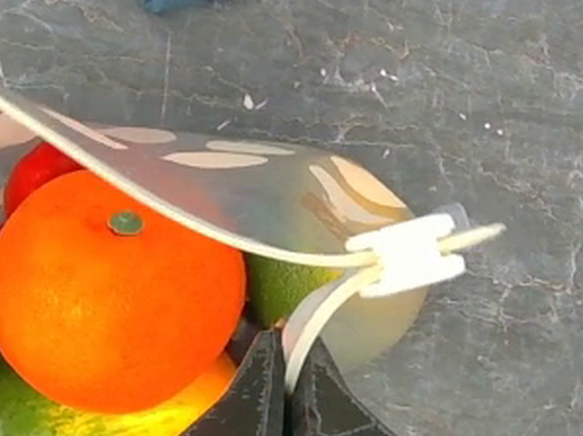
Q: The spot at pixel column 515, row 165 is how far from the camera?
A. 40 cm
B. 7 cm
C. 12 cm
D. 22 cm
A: A. 40 cm
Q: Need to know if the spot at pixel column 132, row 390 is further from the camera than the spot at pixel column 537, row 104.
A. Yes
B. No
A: B. No
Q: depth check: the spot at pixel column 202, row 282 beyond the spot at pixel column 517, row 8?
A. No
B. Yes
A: A. No
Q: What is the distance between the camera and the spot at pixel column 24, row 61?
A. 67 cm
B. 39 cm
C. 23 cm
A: B. 39 cm
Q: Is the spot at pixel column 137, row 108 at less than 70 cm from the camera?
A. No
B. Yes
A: B. Yes
